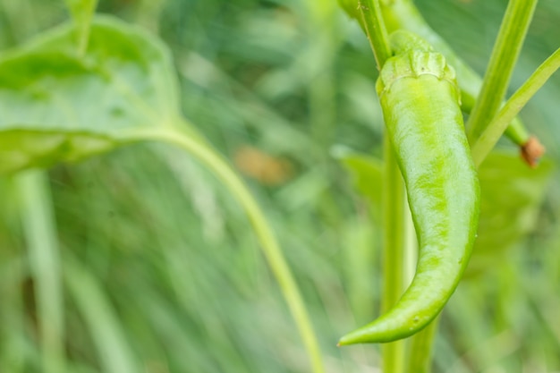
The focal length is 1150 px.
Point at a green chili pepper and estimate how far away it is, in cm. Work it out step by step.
Position in the image: (426, 182)
Opposite edges: (426, 42), (426, 324)
Apparent size = 324 - 42 = 282 px
Physical size: about 8.0 cm
Depth = focal length * physical size / apparent size = 1150 * 8.0 / 282 = 32.6 cm
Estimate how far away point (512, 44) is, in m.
0.353
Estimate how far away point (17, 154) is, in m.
0.457
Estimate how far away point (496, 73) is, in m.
0.357
